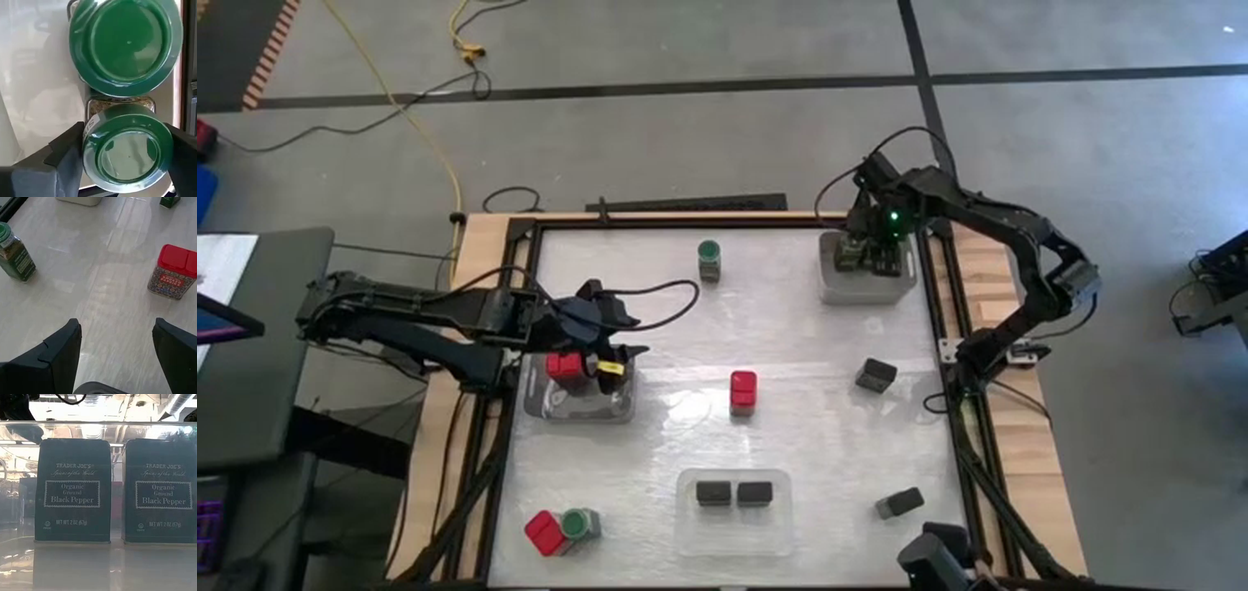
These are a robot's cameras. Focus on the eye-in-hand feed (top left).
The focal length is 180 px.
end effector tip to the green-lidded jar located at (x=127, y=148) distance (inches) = 1.1
